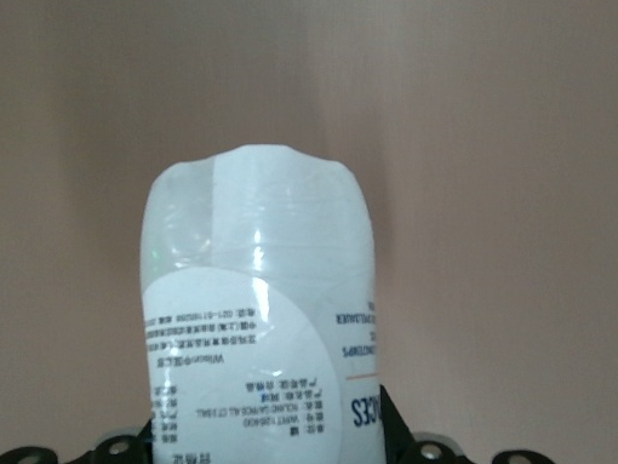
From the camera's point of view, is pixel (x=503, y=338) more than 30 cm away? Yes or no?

no

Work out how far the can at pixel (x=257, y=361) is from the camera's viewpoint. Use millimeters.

Roughly 100 mm.

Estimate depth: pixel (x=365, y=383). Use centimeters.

Close to 10.8 cm.

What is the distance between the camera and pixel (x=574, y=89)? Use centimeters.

Looks like 20.9 cm.

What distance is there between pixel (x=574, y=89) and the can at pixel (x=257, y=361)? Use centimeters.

Estimated: 19.3 cm.

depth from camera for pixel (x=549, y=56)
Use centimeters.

The camera is 20.8 cm from pixel (x=549, y=56).

